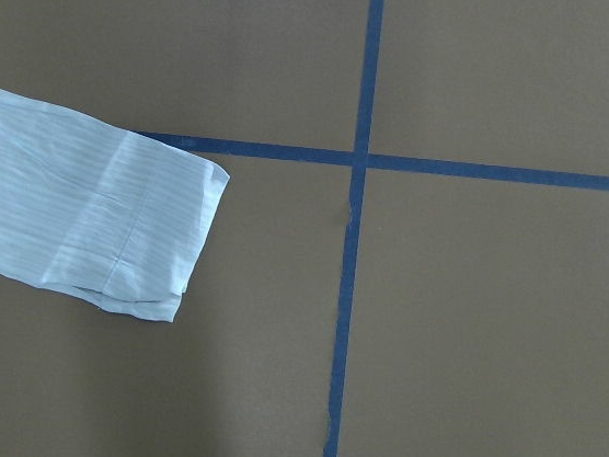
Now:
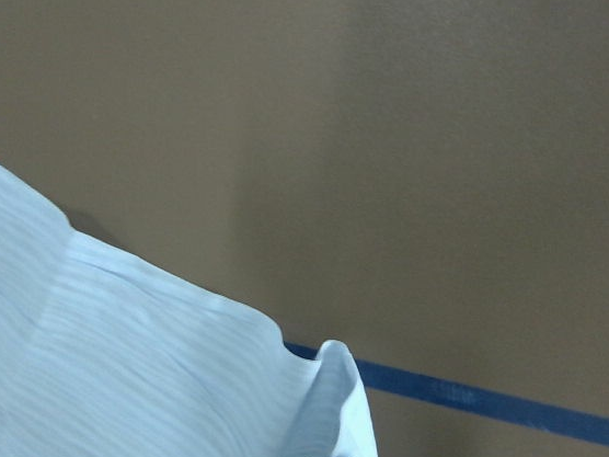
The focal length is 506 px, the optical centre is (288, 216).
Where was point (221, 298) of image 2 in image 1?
[47, 104]
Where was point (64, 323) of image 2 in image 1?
out of view
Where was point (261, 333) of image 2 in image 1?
[77, 122]
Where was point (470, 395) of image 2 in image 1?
[196, 141]
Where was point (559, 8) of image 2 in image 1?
out of view
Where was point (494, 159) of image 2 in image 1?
[195, 12]
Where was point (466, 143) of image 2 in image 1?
[179, 4]
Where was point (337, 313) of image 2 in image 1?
[120, 106]
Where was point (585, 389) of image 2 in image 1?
[251, 129]
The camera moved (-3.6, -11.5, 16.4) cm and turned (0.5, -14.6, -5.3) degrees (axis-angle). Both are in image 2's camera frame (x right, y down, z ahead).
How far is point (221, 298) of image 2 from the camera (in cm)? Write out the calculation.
Match in image 1: (47, 104)
Lens distortion: small
With the camera's turn undone = (47, 104) rotated by (-0.5, 14.6, 5.3) degrees = (201, 103)
Parallax in y = 103 - 298 = -195 px
Pixels from centre = 103 - 216 = -113 px
Depth = (focal length * move down - pixels from centre * move ahead) / parallax = (506 * (-11.5) - (-113) * 16.4) / (-195) = (-5819 - (-1853.2)) / (-195) = -3965.8 / (-195) = 20.3 cm
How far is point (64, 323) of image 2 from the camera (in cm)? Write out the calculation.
Match in image 1: out of view, so can't triangulate
Depth: about 21.7 cm
